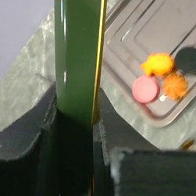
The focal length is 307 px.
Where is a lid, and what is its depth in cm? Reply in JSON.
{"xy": [80, 6], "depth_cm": 9.2}
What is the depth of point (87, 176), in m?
0.106
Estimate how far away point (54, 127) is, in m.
0.096
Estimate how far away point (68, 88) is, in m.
0.100
